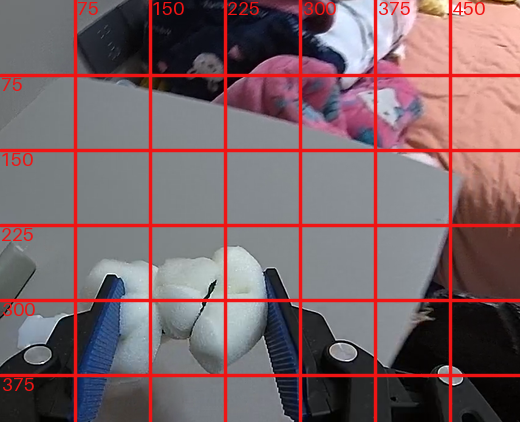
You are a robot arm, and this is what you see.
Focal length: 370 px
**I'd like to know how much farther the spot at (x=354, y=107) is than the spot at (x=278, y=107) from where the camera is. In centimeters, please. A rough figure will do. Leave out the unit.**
16

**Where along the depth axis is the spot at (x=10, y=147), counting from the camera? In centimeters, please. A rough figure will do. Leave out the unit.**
36

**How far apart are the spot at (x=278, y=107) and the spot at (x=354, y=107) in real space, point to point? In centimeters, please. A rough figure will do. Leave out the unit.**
21

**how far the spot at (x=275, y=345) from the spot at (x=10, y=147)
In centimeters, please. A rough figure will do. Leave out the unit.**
41

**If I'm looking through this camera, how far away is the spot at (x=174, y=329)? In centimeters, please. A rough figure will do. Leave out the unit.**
11

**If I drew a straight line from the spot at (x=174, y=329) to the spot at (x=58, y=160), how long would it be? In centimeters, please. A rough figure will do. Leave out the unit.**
28

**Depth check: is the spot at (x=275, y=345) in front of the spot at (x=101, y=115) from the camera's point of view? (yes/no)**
yes

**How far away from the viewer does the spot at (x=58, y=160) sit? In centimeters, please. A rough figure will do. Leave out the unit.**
32

